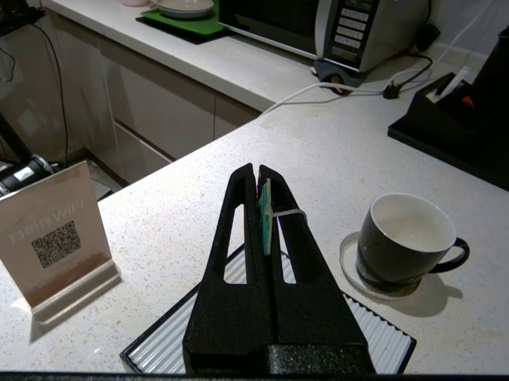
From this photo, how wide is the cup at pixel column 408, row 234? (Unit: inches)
Around 4.3 in
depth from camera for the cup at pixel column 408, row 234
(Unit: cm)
Around 41.9 cm
